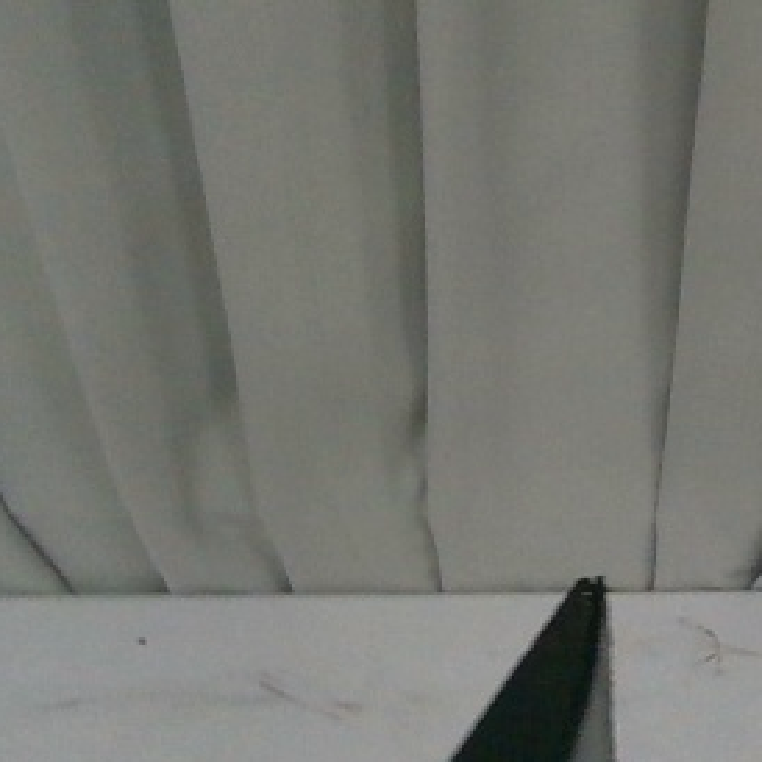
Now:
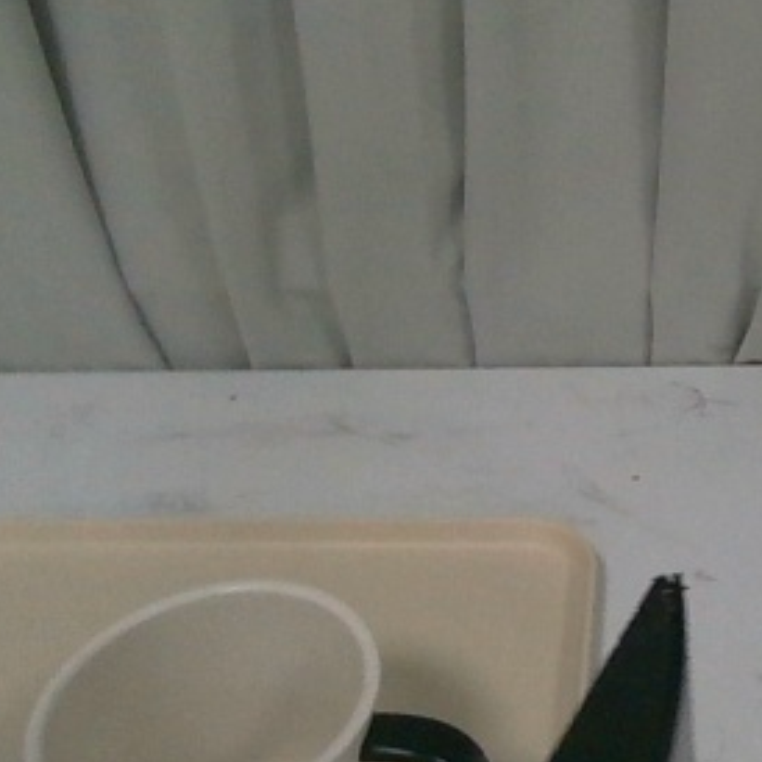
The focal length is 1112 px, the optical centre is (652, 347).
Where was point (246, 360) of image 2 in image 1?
[162, 583]
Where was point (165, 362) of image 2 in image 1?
[64, 585]
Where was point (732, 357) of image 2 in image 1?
[752, 582]
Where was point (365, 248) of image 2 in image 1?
[304, 475]
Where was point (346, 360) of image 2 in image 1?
[284, 584]
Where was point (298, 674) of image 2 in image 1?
out of view
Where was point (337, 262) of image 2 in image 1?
[269, 490]
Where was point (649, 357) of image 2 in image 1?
[652, 583]
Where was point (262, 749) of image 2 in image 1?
out of view
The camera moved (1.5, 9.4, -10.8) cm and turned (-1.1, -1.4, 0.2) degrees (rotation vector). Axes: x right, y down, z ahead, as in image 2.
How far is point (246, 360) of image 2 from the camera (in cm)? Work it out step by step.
In image 1: (162, 583)
Lens distortion: small
Without the rotation = (162, 583) rotated by (1.1, 1.4, -0.2) degrees = (197, 560)
Parallax in y = 560 − 360 = 200 px
Pixels from centre = 560 − 347 = 213 px
Depth = (focal length × move down − pixels from centre × move ahead) ÷ parallax = (1112 × 9.4 − 213 × (-10.8)) ÷ 200 = (10452.8 − (-2300.4)) ÷ 200 = 12753.2 ÷ 200 = 63.8 cm
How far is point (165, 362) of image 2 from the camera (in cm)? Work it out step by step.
In image 1: (64, 585)
Lens distortion: small
Without the rotation = (64, 585) rotated by (1.1, 1.4, -0.2) degrees = (101, 562)
Parallax in y = 562 − 362 = 200 px
Pixels from centre = 562 − 347 = 215 px
Depth = (focal length × move down − pixels from centre × move ahead) ÷ parallax = (1112 × 9.4 − 215 × (-10.8)) ÷ 200 = (10452.8 − (-2322)) ÷ 200 = 12774.8 ÷ 200 = 63.9 cm
